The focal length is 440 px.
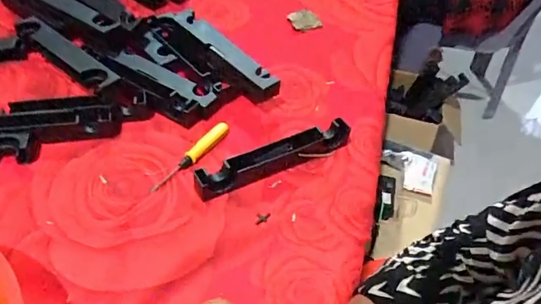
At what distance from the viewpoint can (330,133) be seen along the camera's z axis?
0.535 metres

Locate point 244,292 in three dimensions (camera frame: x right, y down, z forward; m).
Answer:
(-0.024, 0.129, 0.399)

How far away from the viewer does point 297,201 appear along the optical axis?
19.16 inches

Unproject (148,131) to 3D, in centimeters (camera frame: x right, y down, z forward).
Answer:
(-15.1, -2.5, 53.8)

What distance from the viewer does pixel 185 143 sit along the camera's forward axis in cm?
53.0

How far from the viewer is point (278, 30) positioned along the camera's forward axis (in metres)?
0.709

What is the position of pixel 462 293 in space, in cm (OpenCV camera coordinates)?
(15.0, 11.1, 34.1)

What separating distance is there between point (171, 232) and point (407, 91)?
95.1 centimetres

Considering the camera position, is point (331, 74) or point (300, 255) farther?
point (331, 74)

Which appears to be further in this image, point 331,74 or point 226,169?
point 331,74

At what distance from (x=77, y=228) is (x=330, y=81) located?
40.1 cm

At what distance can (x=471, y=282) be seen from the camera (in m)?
0.340

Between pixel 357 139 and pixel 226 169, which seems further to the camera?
pixel 357 139

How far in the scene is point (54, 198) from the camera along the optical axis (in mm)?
446

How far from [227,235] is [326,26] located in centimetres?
44.7

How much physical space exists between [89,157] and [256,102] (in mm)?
215

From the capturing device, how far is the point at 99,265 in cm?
39.7

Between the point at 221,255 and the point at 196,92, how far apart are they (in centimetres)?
24.0

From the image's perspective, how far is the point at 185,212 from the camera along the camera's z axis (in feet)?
1.483

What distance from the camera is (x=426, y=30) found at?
45.49 inches

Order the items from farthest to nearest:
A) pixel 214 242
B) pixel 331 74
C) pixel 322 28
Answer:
pixel 322 28 → pixel 331 74 → pixel 214 242

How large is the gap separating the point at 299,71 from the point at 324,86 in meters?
0.043

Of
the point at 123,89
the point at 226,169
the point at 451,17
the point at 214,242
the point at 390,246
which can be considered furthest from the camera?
the point at 451,17
